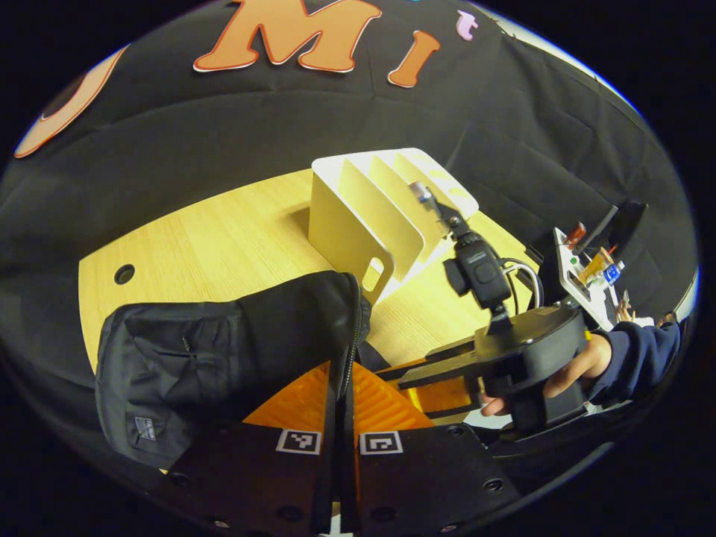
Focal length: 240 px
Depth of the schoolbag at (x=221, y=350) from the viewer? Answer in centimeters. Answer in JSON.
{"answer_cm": 29.1}
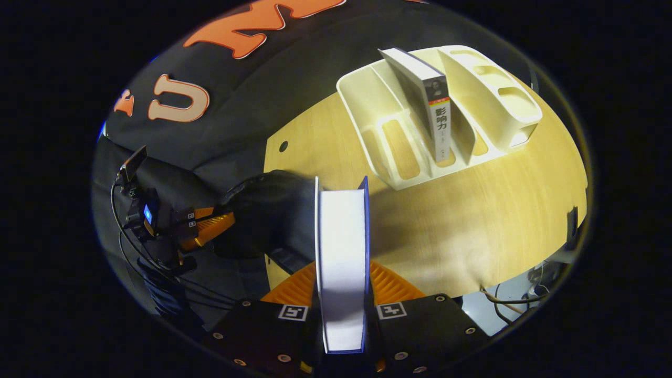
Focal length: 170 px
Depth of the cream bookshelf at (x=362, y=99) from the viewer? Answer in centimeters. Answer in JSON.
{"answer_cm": 32.3}
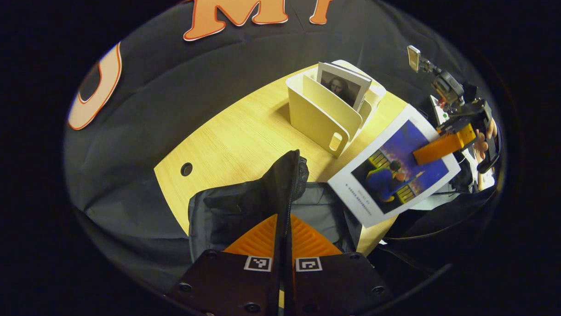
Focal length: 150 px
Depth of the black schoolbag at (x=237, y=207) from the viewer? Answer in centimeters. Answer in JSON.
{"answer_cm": 36.1}
